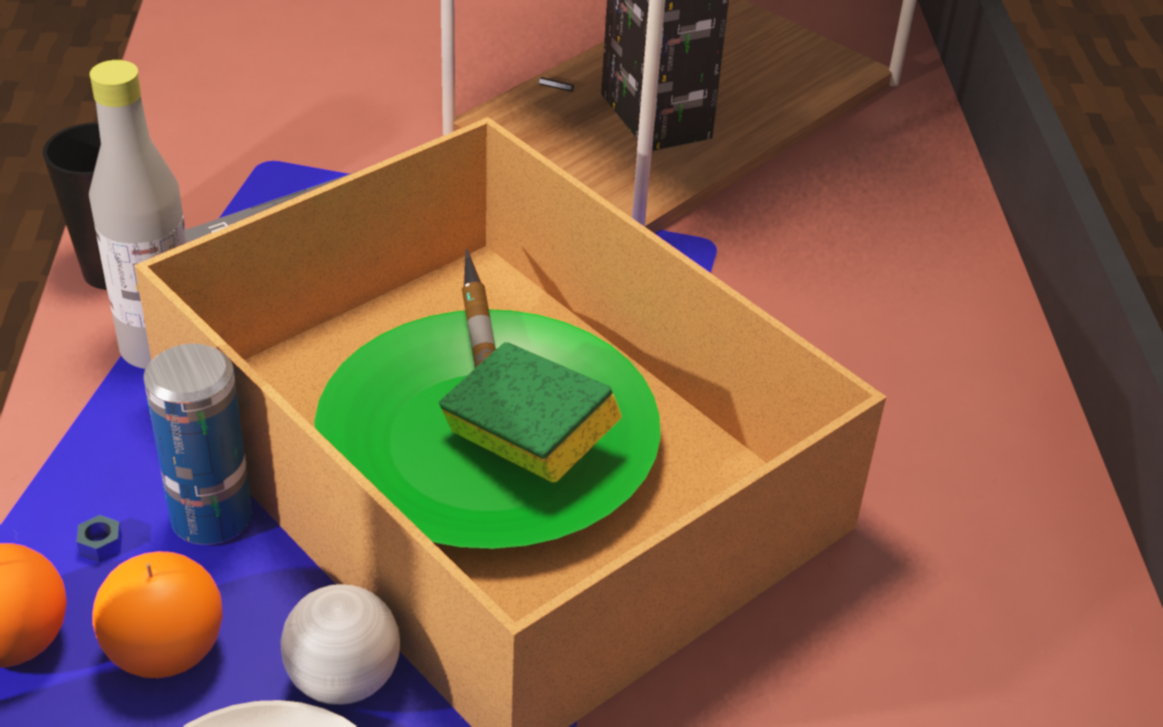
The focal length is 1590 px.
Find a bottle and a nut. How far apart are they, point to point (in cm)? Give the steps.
Bottle: pixel (130, 201), depth ≈ 106.3 cm
Nut: pixel (95, 531), depth ≈ 103.0 cm
Difference across the image ≈ 21.8 cm
Depth difference = 106.3 - 103.0 = 3.3 cm
Distance = sqrt(difference across the image^2 + depth difference^2) = sqrt(21.8^2 + 3.3^2) = 22.0 cm
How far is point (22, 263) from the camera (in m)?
2.468
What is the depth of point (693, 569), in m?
0.939
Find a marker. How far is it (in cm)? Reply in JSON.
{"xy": [477, 313], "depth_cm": 115.8}
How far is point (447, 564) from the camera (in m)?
0.872
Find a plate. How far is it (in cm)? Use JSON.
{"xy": [456, 471], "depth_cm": 108.4}
